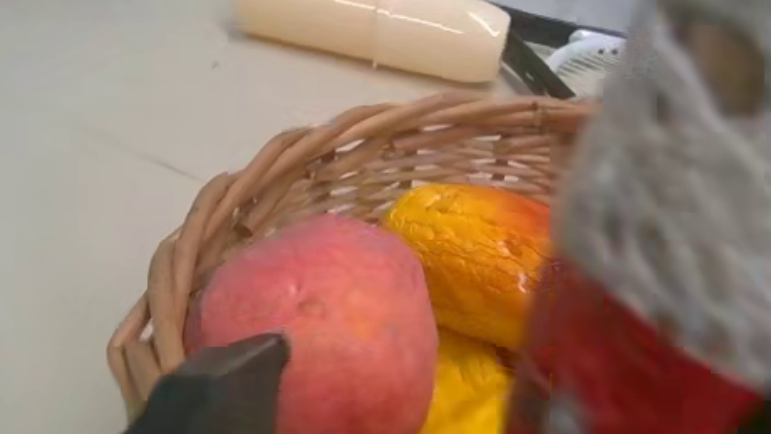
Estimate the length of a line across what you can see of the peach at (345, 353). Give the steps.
Physical span ≈ 5.8 cm
Endpoints: (251, 246), (417, 433)
Apparent span = √((417 - 251)² + (433 - 246)²) = 250 px
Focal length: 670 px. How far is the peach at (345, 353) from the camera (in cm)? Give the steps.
Depth = focal length × physical span / apparent span = 670 × 5.8 / 250 = 15.5 cm
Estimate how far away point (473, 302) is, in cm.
19.4
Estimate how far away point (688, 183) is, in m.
0.062
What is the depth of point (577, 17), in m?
0.612
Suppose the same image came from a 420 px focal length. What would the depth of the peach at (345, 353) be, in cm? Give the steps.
Depth = focal length × physical span / apparent span = 420 × 5.8 / 250 = 9.7 cm
